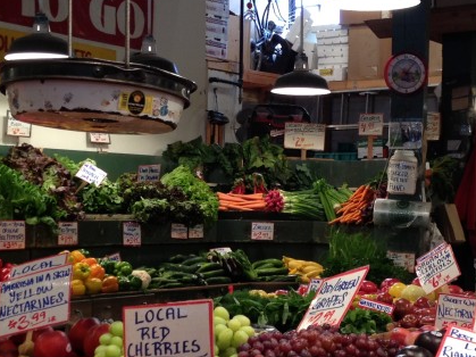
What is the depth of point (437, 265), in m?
4.28
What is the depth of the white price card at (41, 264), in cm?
287.5
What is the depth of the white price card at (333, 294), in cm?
320.3
